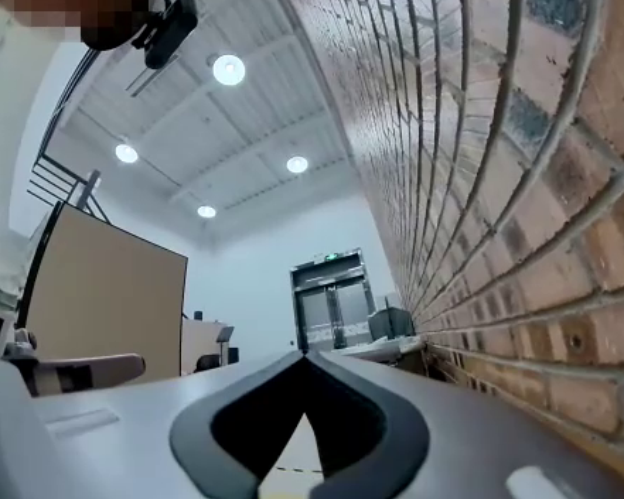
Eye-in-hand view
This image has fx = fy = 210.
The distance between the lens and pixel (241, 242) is 19 feet.
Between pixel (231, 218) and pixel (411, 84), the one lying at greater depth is pixel (231, 218).
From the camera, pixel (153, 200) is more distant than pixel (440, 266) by 14 feet.
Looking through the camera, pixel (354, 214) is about 16 feet away.
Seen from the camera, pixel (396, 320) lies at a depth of 6 feet.
